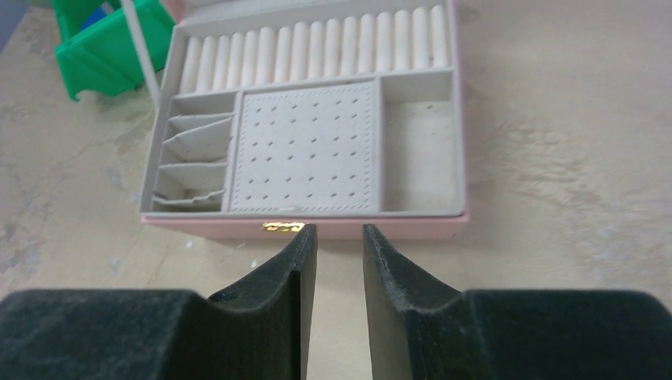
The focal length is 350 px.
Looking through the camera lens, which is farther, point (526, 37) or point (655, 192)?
point (526, 37)

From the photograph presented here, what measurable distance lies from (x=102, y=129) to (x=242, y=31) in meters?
0.227

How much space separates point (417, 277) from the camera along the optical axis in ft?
0.285

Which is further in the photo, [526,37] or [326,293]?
[526,37]

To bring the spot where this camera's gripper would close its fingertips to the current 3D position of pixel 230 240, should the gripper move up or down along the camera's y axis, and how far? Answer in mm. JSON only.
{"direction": "down", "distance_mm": 26}

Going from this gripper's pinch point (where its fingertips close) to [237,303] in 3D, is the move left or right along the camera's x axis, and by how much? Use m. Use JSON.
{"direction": "left", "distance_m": 0.019}

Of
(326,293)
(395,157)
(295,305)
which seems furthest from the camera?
(326,293)

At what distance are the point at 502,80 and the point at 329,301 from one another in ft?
0.785

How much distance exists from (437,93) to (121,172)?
13.06 inches

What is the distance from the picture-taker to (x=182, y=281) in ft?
1.039

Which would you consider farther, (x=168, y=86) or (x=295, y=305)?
(x=168, y=86)

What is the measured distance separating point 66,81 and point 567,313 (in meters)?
0.455

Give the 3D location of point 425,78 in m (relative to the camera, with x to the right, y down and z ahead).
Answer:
(0.058, -0.081, 0.237)

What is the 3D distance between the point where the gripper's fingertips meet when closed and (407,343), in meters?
0.099

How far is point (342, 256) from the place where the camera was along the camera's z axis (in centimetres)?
28.2

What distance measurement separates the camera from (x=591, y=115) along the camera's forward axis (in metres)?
0.274

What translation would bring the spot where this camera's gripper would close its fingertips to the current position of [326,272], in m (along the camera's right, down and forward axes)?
(-0.012, 0.048, 0.131)

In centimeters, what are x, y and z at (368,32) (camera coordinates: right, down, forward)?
(1.9, -12.4, 26.0)

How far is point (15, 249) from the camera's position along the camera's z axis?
37.2 centimetres

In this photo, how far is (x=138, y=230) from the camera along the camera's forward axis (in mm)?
342

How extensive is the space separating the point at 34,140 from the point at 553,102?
22.10 inches

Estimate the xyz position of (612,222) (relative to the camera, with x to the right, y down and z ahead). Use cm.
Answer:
(19.9, 1.9, 25.0)

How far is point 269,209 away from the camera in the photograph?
0.234m

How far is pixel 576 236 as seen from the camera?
25.3 cm

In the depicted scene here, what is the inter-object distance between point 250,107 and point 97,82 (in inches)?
9.03

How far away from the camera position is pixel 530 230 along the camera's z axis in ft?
0.858

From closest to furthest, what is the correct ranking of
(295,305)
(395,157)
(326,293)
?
1. (295,305)
2. (395,157)
3. (326,293)
